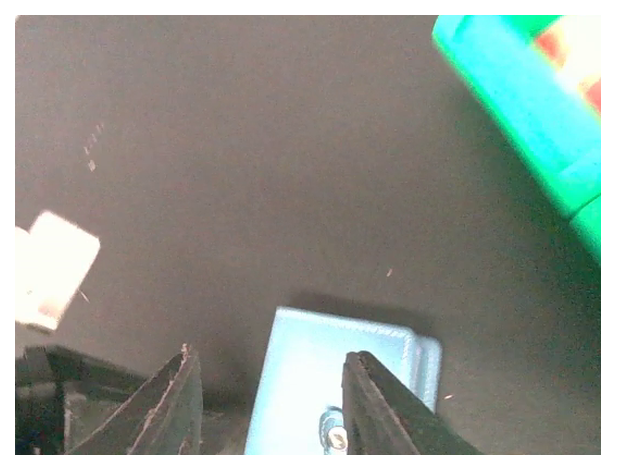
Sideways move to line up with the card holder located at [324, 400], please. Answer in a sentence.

To be in line with the card holder located at [324, 400], the fingertips should slide 25 mm to the right.

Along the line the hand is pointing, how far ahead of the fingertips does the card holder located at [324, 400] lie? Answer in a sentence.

In the pointing direction, the distance still to close between the jaws and the card holder located at [324, 400] is 67 mm.

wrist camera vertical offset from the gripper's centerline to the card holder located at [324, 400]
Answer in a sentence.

The TCP, moving up or down in the tool frame to center on the card holder located at [324, 400], needs to go 82 mm down.

